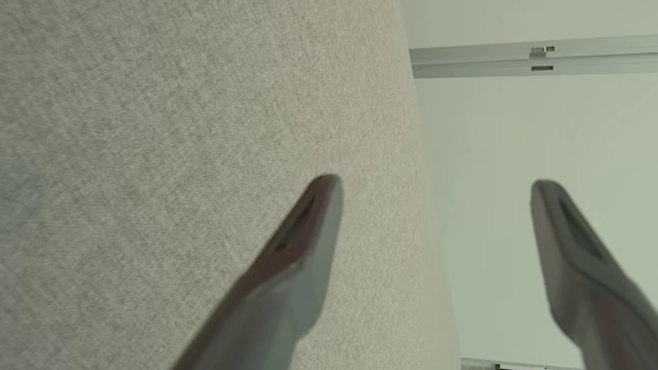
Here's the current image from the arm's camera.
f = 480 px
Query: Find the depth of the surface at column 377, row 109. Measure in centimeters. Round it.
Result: About 31 cm.
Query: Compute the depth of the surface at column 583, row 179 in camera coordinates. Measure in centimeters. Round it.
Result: About 81 cm.
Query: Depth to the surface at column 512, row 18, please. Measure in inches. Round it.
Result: About 26 in.
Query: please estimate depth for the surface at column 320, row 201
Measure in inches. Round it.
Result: About 4 in.
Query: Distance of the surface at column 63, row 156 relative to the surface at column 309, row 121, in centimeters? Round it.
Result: About 12 cm.
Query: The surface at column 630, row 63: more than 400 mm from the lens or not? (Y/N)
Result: Y.
